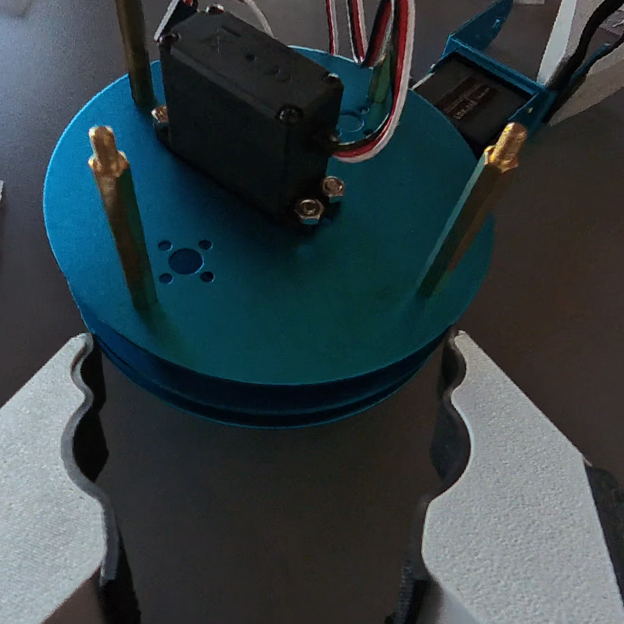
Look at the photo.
Find the depth of pixel 429,542. Use centimeters. Reply in plain English.
Answer:
7 centimetres from the camera.
If I'm looking through this camera, how far away is pixel 391,270 (centimeters)? Reply in plain English.
Answer:
Pixel 391,270 sits about 14 centimetres away.
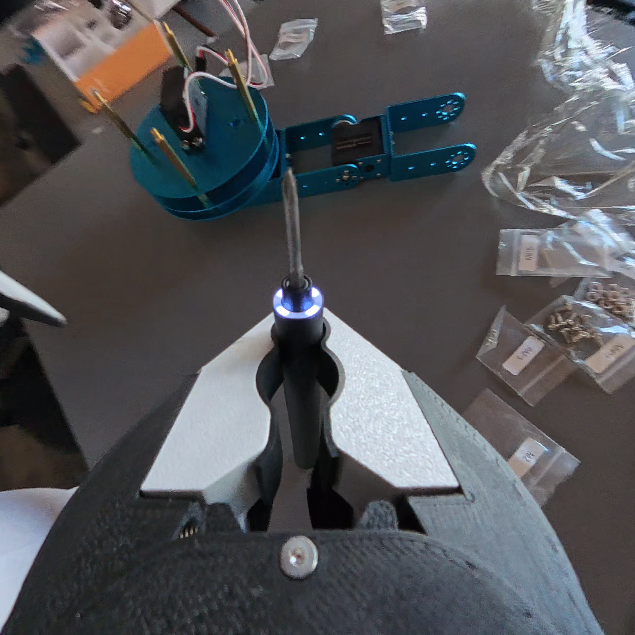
Find the depth of pixel 249,430. Use centimeters. Reply in plain English.
Answer:
7 centimetres from the camera.
If I'm looking through this camera, how far away is pixel 606,612 (centimeters)? Reply in plain English.
Answer:
Pixel 606,612 sits about 17 centimetres away.
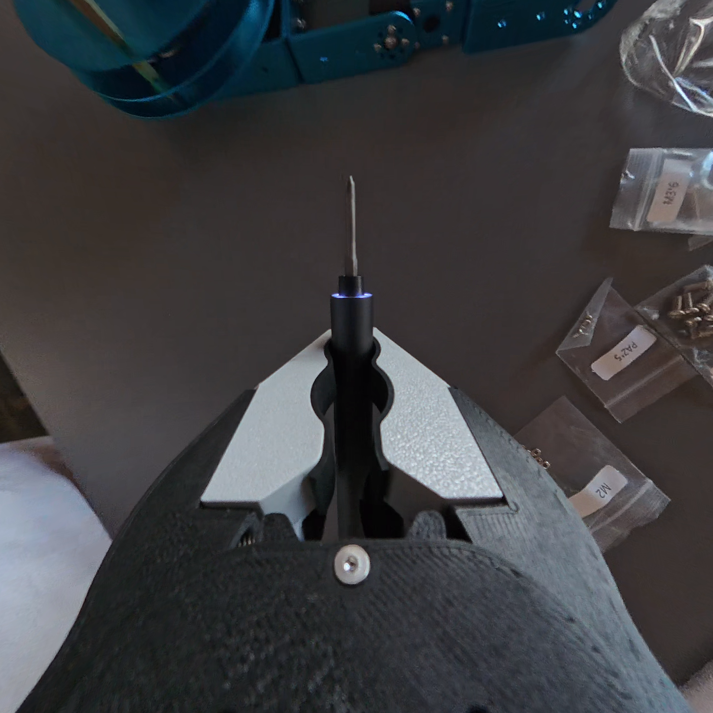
Find the depth of pixel 267,42. Use centimeters. Reply in plain English.
Answer:
15 centimetres from the camera.
If I'm looking through this camera, how far away is pixel 303,186 (centimeters)? Reply in plain English.
Answer:
Pixel 303,186 sits about 17 centimetres away.
